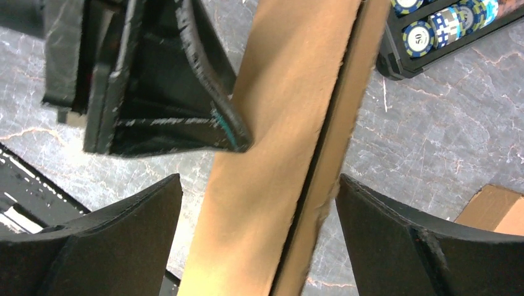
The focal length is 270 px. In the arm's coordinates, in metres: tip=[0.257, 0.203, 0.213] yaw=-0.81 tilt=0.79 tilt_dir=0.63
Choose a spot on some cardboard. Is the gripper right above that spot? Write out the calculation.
Cardboard: pixel (272, 184)
Where the gripper would land: (253, 171)
Offset right in the picture ≈ 0.012 m
Offset up in the picture ≈ -0.008 m
Picture right, in the arm's axes = (cos(yaw), sin(yaw)) = (cos(-0.81), sin(-0.81)) = (0.689, -0.724)
Picture up, in the arm's axes = (-sin(yaw), cos(yaw)) = (0.724, 0.689)
Move = offset right × picture right + offset up × picture up = 0.012 × (0.689, -0.724) + (-0.008) × (0.724, 0.689) = (0.002, -0.014) m
New position = tip + move = (0.257, 0.203) + (0.002, -0.014) = (0.259, 0.189) m
Distance to move = √(0.002² + (-0.014)²) = 0.014 m
Lined up (within 0.02 m)? 0.014 < 0.02, so yes
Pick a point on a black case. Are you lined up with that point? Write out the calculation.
Black case: pixel (399, 67)
Where the gripper would land: (253, 171)
Offset right in the picture ≈ 0.182 m
Offset up in the picture ≈ 0.093 m
Picture right, in the arm's axes = (cos(yaw), sin(yaw)) = (cos(-0.81), sin(-0.81)) = (0.689, -0.724)
Picture up, in the arm's axes = (-sin(yaw), cos(yaw)) = (0.724, 0.689)
Move = offset right × picture right + offset up × picture up = 0.182 × (0.689, -0.724) + 0.093 × (0.724, 0.689) = (0.193, -0.068) m
New position = tip + move = (0.257, 0.203) + (0.193, -0.068) = (0.450, 0.135) m
Distance to move = √(0.193² + (-0.068)²) = 0.205 m
Lined up (within 0.02 m)? 0.205 ≥ 0.02, so no
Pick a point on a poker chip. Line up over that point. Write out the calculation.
Poker chip: pixel (419, 34)
Where the gripper would land: (253, 171)
Offset right in the picture ≈ 0.207 m
Offset up in the picture ≈ 0.132 m
Picture right, in the arm's axes = (cos(yaw), sin(yaw)) = (cos(-0.81), sin(-0.81)) = (0.689, -0.724)
Picture up, in the arm's axes = (-sin(yaw), cos(yaw)) = (0.724, 0.689)
Move = offset right × picture right + offset up × picture up = 0.207 × (0.689, -0.724) + 0.132 × (0.724, 0.689) = (0.238, -0.059) m
New position = tip + move = (0.257, 0.203) + (0.238, -0.059) = (0.495, 0.144) m
Distance to move = √(0.238² + (-0.059)²) = 0.245 m
Lined up to begin with (within 0.02 m)? 0.245 ≥ 0.02, so no
